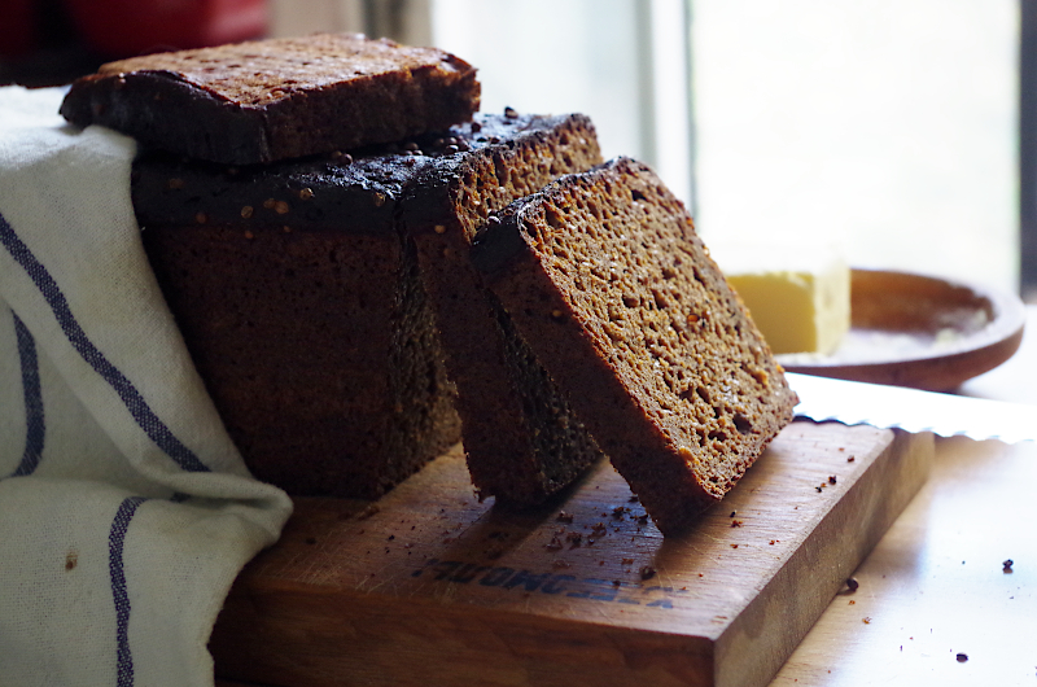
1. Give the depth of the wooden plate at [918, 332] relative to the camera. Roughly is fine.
Approx. 26 in.
